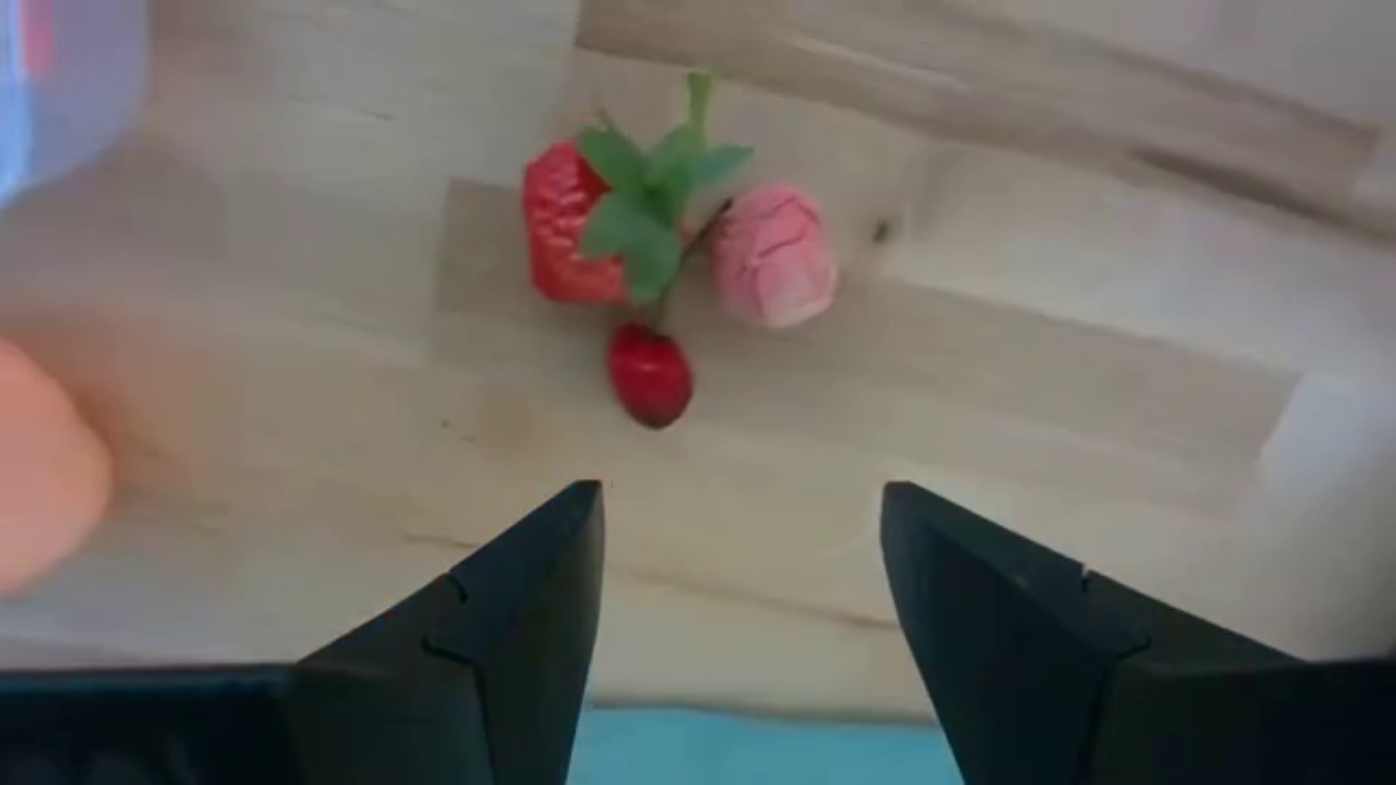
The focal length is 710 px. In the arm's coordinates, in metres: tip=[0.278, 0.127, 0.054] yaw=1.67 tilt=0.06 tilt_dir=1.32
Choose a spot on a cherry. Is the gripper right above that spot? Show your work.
Cherry: at (651, 376)
Where the gripper would land: (724, 373)
Offset right in the image ≈ -0.018 m
Offset up in the image ≈ 0.006 m
Image right, in the arm's axes = (cos(yaw), sin(yaw)) = (cos(1.67), sin(1.67)) = (-0.099, 0.995)
Image up, in the arm's axes = (-sin(yaw), cos(yaw)) = (-0.995, -0.099)
Move = offset right · image right + offset up · image up = -0.018 · (-0.099, 0.995) + 0.006 · (-0.995, -0.099) = (-0.004, -0.019) m
New position = tip + move = (0.278, 0.127) + (-0.004, -0.019) = (0.274, 0.108) m
Length of the move = √((-0.004)² + (-0.019)²) = 0.019 m
Lined up (within 0.02 m)? 0.019 < 0.02, so yes
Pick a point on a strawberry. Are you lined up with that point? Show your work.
Strawberry: at (572, 219)
Where the gripper would land: (724, 373)
Offset right in the image ≈ -0.031 m
Offset up in the image ≈ 0.039 m
Image right, in the arm's axes = (cos(yaw), sin(yaw)) = (cos(1.67), sin(1.67)) = (-0.099, 0.995)
Image up, in the arm's axes = (-sin(yaw), cos(yaw)) = (-0.995, -0.099)
Move = offset right · image right + offset up · image up = -0.031 · (-0.099, 0.995) + 0.039 · (-0.995, -0.099) = (-0.036, -0.035) m
New position = tip + move = (0.278, 0.127) + (-0.036, -0.035) = (0.242, 0.092) m
Length of the move = √((-0.036)² + (-0.035)²) = 0.050 m
Lined up (within 0.02 m)? 0.050 ≥ 0.02, so no
